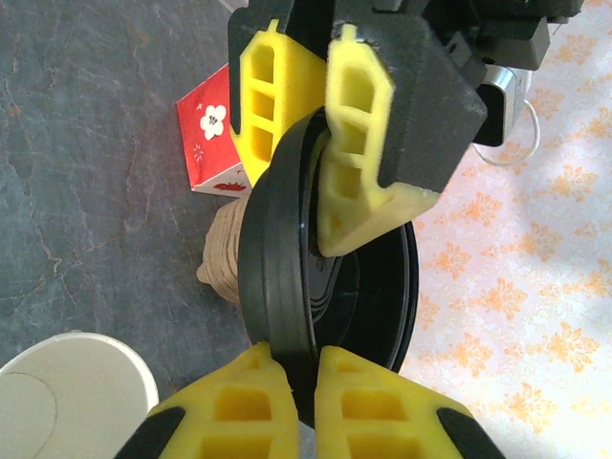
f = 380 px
I'd like to know the distance between the surface at (323, 133) and the surface at (96, 224). Tell me briefly.
About 292 millimeters, straight-line.

I'd like to know the distance between the surface at (138, 106) and the surface at (101, 407). Tell me briefly.
About 304 millimeters, straight-line.

I'd like to know the distance between the surface at (429, 215) and the surface at (175, 343). Tell me briefly.
About 461 millimeters, straight-line.

So how far away from us is the surface at (429, 215) in this picture? Tell me briefly.
That's 642 millimeters.

Depth to the surface at (138, 106), please. Tell me briefly.
390 millimeters.

Out of the surface at (96, 224) and the surface at (579, 128), which is closer in? Tell me briefly.
The surface at (96, 224), I think.

please estimate depth for the surface at (323, 133)
Tell me briefly.
Close to 99 millimeters.

Depth-wise, which is further back, the surface at (101, 407) or the surface at (175, 343)? Tell me briefly.
The surface at (175, 343) is more distant.

